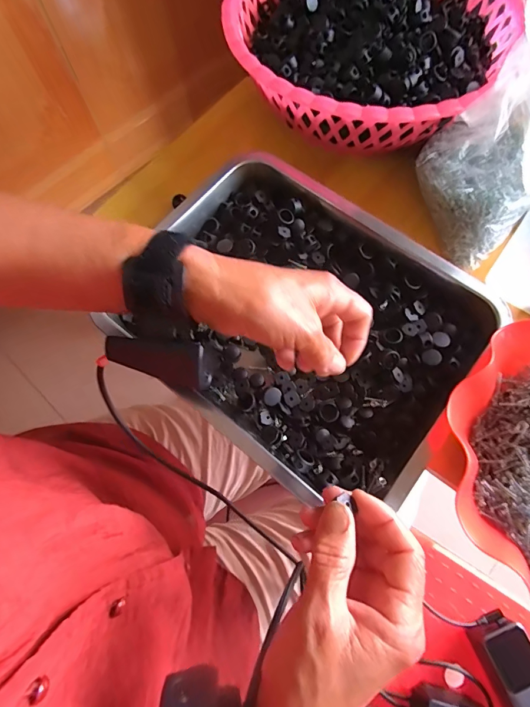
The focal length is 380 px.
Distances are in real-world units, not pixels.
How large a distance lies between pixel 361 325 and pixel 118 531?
24.6 centimetres

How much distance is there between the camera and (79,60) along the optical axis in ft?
4.83

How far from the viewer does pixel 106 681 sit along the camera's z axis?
25.5 centimetres

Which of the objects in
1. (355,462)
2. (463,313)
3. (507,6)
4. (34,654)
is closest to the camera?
(34,654)

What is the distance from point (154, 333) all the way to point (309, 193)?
0.24 m

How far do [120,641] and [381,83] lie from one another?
0.51 metres

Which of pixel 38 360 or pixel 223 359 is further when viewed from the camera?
pixel 38 360

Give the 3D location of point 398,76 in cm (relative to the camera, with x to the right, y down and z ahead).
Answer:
(12.6, -26.2, 36.4)

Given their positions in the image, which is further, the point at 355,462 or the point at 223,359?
the point at 223,359

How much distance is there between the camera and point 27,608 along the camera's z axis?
0.699ft

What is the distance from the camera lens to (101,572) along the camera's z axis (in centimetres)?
28.1

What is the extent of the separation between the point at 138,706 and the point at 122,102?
1.15 m

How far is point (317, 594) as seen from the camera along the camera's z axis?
0.19 meters

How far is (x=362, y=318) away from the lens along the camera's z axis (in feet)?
0.91

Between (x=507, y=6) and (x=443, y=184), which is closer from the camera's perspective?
(x=443, y=184)

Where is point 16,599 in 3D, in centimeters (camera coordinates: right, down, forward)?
(-12.5, 12.4, 19.3)

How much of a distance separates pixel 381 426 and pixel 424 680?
381 millimetres

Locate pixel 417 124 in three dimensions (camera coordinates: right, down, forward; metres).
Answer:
(0.143, -0.215, 0.360)

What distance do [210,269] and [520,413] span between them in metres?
0.27

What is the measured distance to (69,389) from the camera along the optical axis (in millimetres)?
1069

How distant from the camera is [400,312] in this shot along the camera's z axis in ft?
1.16

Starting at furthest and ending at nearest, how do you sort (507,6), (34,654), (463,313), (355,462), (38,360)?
1. (38,360)
2. (507,6)
3. (463,313)
4. (355,462)
5. (34,654)

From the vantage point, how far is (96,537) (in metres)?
0.28
